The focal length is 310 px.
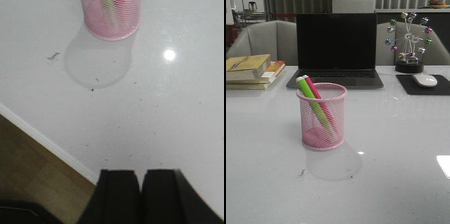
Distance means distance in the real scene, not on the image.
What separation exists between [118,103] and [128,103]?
0.53 inches

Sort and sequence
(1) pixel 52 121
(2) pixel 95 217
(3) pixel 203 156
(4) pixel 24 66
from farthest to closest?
(4) pixel 24 66, (1) pixel 52 121, (3) pixel 203 156, (2) pixel 95 217

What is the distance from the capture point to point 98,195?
0.101 metres

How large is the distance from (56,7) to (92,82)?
136 mm

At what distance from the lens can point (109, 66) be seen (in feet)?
1.418

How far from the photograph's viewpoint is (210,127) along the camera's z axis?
0.393 m

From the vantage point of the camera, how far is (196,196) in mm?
95

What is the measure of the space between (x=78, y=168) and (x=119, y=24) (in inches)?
7.55

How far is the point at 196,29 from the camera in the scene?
44.8 cm

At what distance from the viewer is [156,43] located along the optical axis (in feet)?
1.450

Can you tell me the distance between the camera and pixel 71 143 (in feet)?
1.296

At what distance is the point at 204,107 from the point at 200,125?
0.086 feet

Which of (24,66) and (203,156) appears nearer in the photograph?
(203,156)

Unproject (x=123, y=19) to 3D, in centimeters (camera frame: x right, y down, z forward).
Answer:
(1.6, -12.0, 41.1)

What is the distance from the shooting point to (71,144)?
395 mm

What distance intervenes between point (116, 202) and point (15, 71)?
37.3 centimetres

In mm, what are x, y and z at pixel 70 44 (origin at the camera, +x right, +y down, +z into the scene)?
(-58, -95, 448)

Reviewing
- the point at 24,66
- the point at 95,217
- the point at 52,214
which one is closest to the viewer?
the point at 95,217

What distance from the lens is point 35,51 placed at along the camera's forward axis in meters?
0.446

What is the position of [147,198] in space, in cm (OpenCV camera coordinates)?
(1.1, 2.8, 10.0)

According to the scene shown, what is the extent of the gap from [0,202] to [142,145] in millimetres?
847

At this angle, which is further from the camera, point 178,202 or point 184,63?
point 184,63
